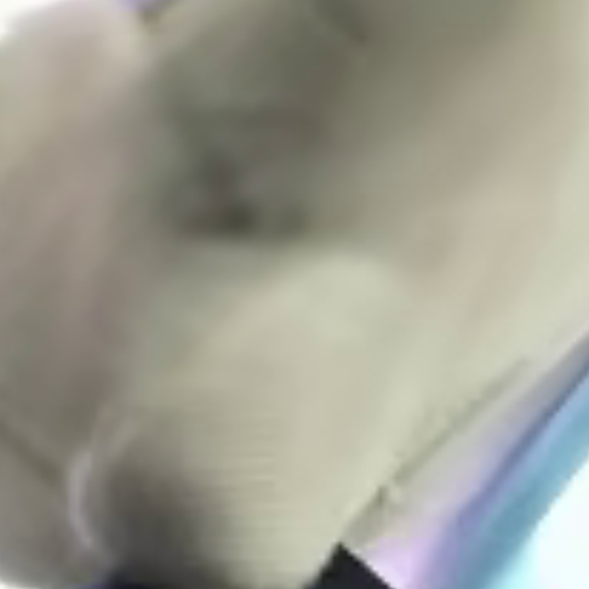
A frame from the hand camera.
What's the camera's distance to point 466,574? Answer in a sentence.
The depth of point 466,574 is 0.707 metres.
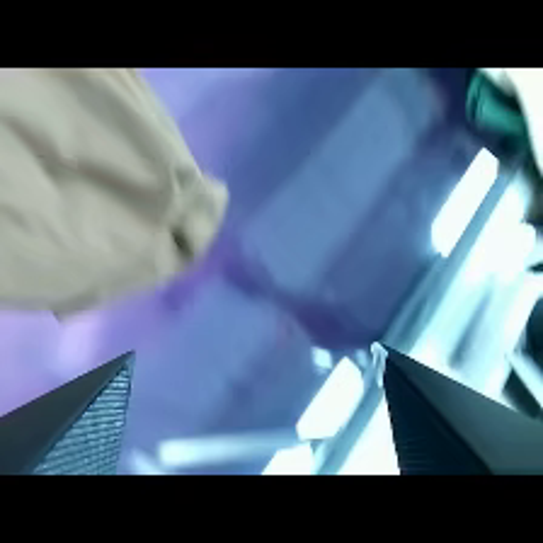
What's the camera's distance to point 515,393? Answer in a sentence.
The depth of point 515,393 is 0.641 metres.
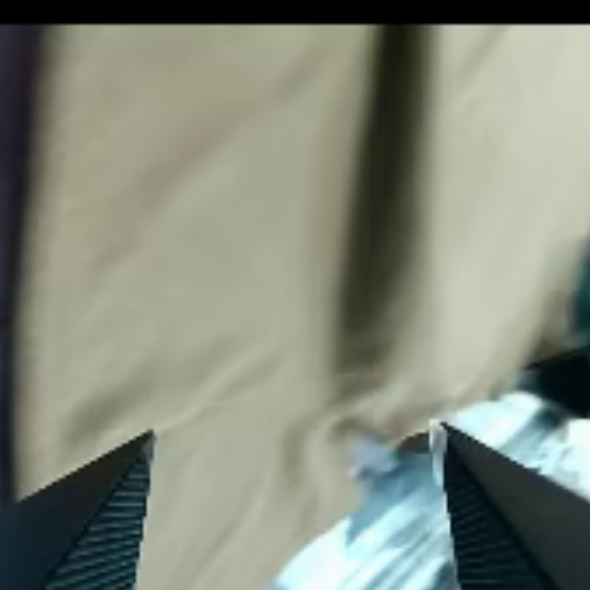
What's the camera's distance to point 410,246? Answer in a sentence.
The depth of point 410,246 is 0.426 metres.
